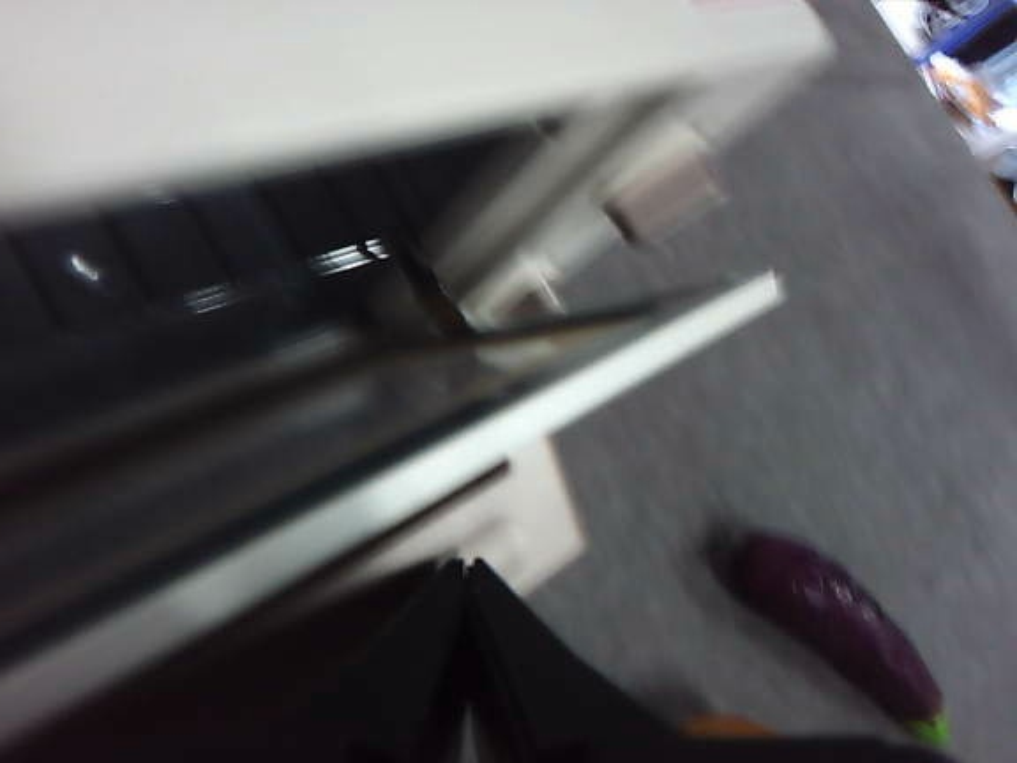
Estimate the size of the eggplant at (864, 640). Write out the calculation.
Real span ≈ 14.1 cm
Opposite edges: (738, 541), (942, 701)
Apparent span = √((942 − 738)² + (701 − 541)²) = 259 px
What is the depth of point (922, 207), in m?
0.70
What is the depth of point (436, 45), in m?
0.14
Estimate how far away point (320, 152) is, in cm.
12.2
